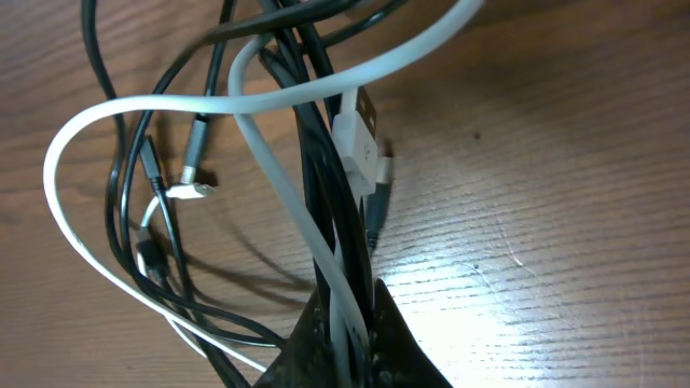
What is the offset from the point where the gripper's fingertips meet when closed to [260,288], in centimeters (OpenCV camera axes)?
(-4.5, 1.8, 9.9)

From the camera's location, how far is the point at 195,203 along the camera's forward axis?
19.4cm

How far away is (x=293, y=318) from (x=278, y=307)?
1.0cm

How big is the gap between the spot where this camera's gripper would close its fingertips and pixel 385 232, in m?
0.077

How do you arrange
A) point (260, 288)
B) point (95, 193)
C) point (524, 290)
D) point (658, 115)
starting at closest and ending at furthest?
point (658, 115)
point (524, 290)
point (260, 288)
point (95, 193)

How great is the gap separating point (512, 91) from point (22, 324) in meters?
0.359

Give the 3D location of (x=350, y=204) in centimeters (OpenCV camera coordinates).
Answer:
(0.2, 0.3, 8.3)

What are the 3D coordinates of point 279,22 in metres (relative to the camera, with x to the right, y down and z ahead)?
(-0.016, -0.045, 0.091)

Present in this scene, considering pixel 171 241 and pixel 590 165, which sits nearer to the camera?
pixel 590 165

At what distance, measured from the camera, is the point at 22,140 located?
223mm

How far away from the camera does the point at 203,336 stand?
19.9cm

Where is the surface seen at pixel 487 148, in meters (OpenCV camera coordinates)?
(0.062, -0.019, 0.148)

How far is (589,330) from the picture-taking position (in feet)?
0.495

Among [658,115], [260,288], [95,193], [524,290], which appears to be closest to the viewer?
[658,115]

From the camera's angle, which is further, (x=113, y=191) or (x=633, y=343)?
(x=113, y=191)

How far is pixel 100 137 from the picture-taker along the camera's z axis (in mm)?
204

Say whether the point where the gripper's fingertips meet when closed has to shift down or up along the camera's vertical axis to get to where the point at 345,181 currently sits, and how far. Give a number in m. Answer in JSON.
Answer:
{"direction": "up", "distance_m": 0.037}

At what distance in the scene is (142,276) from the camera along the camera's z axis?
0.654 ft

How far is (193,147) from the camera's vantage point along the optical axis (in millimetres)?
180

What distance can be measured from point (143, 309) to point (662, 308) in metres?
0.271

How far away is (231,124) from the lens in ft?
0.587

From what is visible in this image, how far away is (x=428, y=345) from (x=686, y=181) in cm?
12.5

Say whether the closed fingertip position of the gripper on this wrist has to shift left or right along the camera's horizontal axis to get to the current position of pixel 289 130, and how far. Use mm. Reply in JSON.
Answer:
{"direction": "left", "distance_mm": 25}

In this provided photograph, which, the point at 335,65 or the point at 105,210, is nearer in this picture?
the point at 335,65

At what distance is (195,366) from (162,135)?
0.474 ft

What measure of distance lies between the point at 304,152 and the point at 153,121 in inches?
5.82

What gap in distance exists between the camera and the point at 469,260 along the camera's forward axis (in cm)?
15.9
